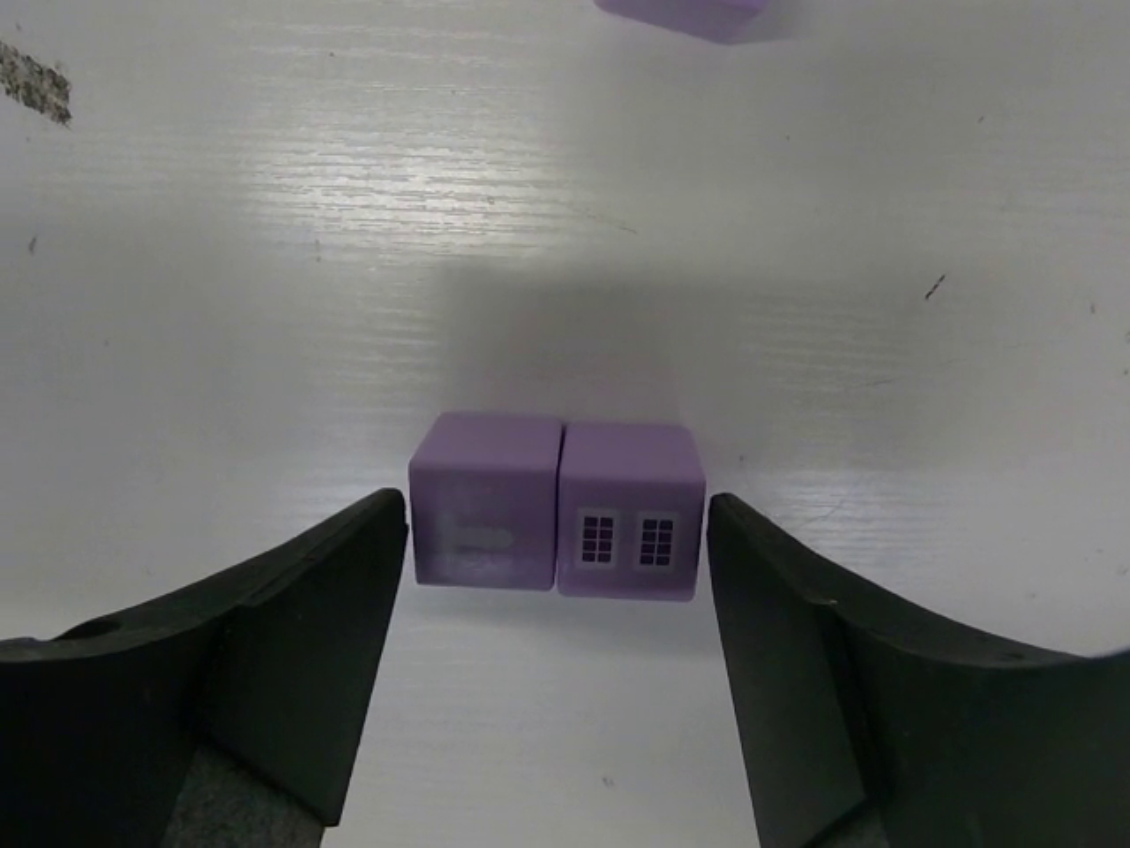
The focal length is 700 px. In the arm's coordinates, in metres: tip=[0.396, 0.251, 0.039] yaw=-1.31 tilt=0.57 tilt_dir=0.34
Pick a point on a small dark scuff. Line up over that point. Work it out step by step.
Small dark scuff: at (32, 83)
Going straight down, the gripper lands at: (553, 507)
Error right in the picture: about -0.110 m
Error up in the picture: about 0.087 m
Picture right, in the arm's axes = (cos(yaw), sin(yaw)) = (cos(-1.31), sin(-1.31)) = (0.258, -0.966)
Picture up, in the arm's axes = (-sin(yaw), cos(yaw)) = (0.966, 0.258)
Move = error right * picture right + error up * picture up = -0.110 * (0.258, -0.966) + 0.087 * (0.966, 0.258) = (0.056, 0.129) m
Target = tip + move = (0.396, 0.251) + (0.056, 0.129) = (0.452, 0.380) m
Distance to move = sqrt(0.056^2 + 0.129^2) = 0.141 m
Lined up before the move (within 0.02 m)? 0.141 >= 0.02, so no
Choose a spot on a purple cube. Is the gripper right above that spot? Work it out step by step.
Purple cube: at (484, 469)
Going straight down, the gripper lands at: (553, 507)
Error right in the picture: about -0.012 m
Error up in the picture: about 0.014 m
Picture right, in the arm's axes = (cos(yaw), sin(yaw)) = (cos(-1.31), sin(-1.31)) = (0.258, -0.966)
Picture up, in the arm's axes = (-sin(yaw), cos(yaw)) = (0.966, 0.258)
Move = error right * picture right + error up * picture up = -0.012 * (0.258, -0.966) + 0.014 * (0.966, 0.258) = (0.010, 0.015) m
Target = tip + move = (0.396, 0.251) + (0.010, 0.015) = (0.406, 0.266) m
Distance to move = sqrt(0.010^2 + 0.015^2) = 0.018 m
Lined up (within 0.02 m)? 0.018 < 0.02, so yes
